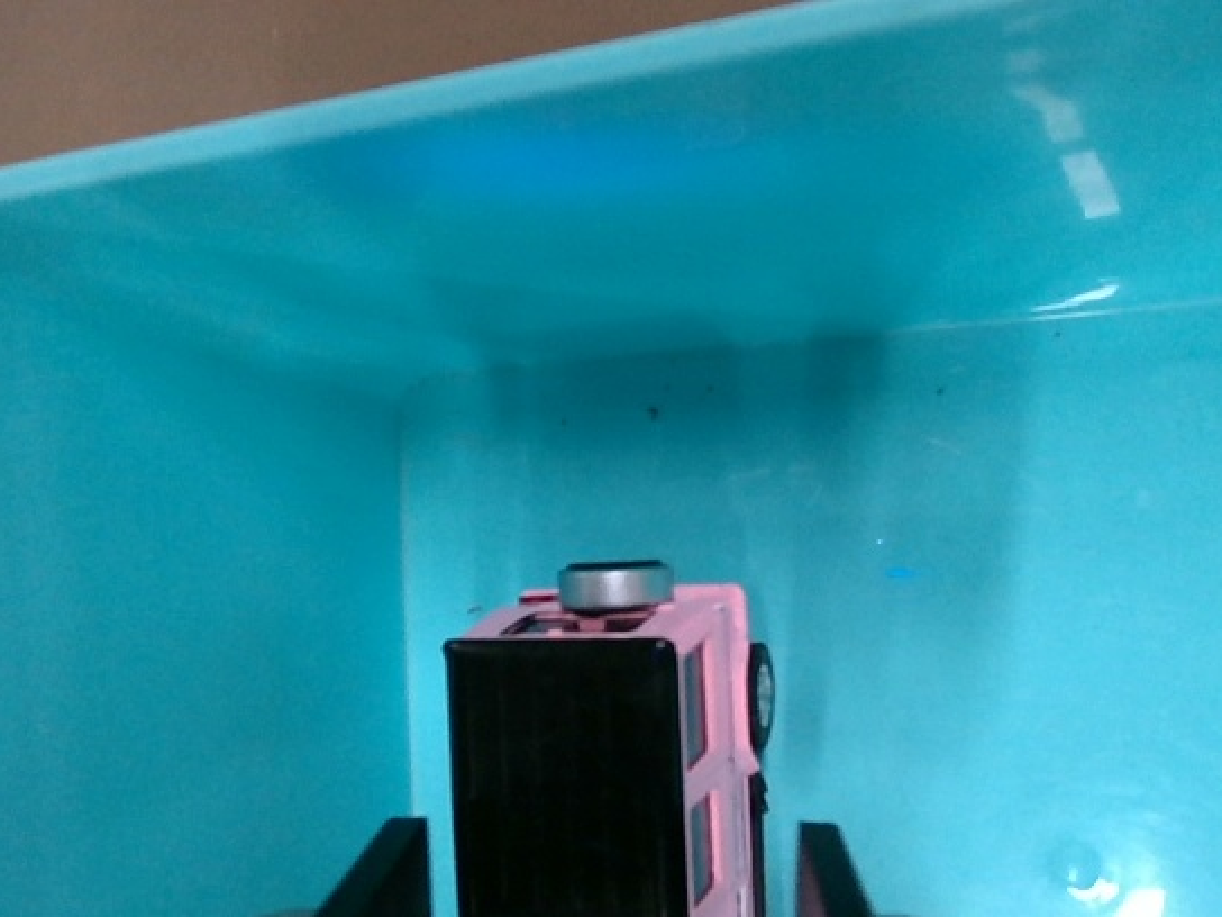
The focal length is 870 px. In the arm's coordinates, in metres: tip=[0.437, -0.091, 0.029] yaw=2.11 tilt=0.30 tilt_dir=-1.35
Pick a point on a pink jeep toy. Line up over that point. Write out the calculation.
Pink jeep toy: pixel (603, 832)
Going straight down, the gripper lands at: (617, 859)
Gap right in the image ≈ 0.007 m
Gap up in the image ≈ 0.014 m
Image right, in the arm's axes = (cos(yaw), sin(yaw)) = (cos(2.11), sin(2.11)) = (-0.513, 0.858)
Image up, in the arm's axes = (-sin(yaw), cos(yaw)) = (-0.858, -0.513)
Move = gap right × image right + gap up × image up = 0.007 × (-0.513, 0.858) + 0.014 × (-0.858, -0.513) = (-0.016, -0.001) m
New position = tip + move = (0.437, -0.091) + (-0.016, -0.001) = (0.421, -0.092) m
Length of the move = √((-0.016)² + (-0.001)²) = 0.016 m
Lined up before moving (within 0.02 m)? 0.016 < 0.02, so yes
